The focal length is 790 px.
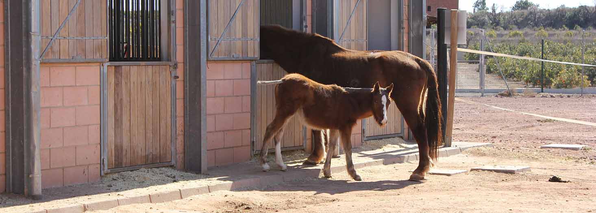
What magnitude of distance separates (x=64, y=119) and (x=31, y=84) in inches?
33.5

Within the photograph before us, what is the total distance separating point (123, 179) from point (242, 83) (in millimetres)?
2598

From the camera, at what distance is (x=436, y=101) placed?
1176 centimetres

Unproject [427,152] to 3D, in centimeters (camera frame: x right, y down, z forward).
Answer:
(185, 66, 1134)

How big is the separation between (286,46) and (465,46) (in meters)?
30.0

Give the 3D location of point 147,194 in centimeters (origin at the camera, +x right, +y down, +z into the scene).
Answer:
(-169, 99, 890)

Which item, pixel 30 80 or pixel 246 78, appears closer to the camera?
pixel 30 80

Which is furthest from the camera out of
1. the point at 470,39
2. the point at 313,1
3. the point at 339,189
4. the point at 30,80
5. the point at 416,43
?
the point at 470,39

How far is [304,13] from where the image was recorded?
1303 cm

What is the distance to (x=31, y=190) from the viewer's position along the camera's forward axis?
8.34 metres

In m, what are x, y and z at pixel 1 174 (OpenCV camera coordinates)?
(-3.18, 0.73, 8.50)

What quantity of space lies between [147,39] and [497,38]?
48979 mm

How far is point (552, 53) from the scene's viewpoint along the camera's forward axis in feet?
114

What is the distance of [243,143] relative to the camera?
11.7m

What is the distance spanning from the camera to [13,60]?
841 centimetres

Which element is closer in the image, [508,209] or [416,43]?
[508,209]

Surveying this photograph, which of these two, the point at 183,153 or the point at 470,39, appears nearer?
the point at 183,153

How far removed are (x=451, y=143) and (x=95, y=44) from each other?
779 cm

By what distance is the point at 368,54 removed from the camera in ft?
39.5

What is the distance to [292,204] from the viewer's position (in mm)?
9023

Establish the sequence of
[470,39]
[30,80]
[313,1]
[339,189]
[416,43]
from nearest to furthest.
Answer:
1. [30,80]
2. [339,189]
3. [313,1]
4. [416,43]
5. [470,39]

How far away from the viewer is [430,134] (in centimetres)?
1160

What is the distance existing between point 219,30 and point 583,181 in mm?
5401
